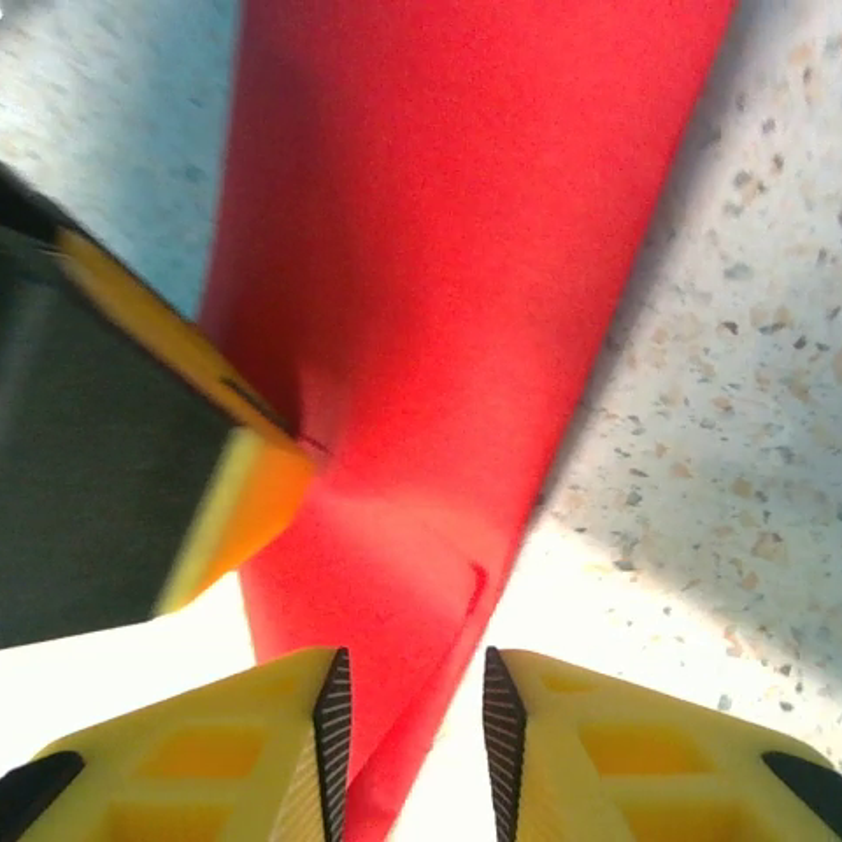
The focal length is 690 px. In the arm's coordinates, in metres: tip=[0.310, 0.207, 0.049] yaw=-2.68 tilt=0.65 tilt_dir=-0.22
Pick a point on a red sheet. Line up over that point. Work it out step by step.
Red sheet: at (446, 171)
Spot straight below the gripper: (526, 601)
Error right in the image ≈ -0.013 m
Error up in the image ≈ 0.079 m
Image right, in the arm's axes = (cos(yaw), sin(yaw)) = (cos(-2.68), sin(-2.68)) = (-0.895, -0.445)
Image up, in the arm's axes = (-sin(yaw), cos(yaw)) = (0.445, -0.895)
Move = error right × image right + error up × image up = -0.013 × (-0.895, -0.445) + 0.079 × (0.445, -0.895) = (0.047, -0.065) m
New position = tip + move = (0.310, 0.207) + (0.047, -0.065) = (0.357, 0.142) m
Distance to move = √(0.047² + (-0.065)²) = 0.080 m
Lined up already (within 0.02 m)? 0.080 ≥ 0.02, so no
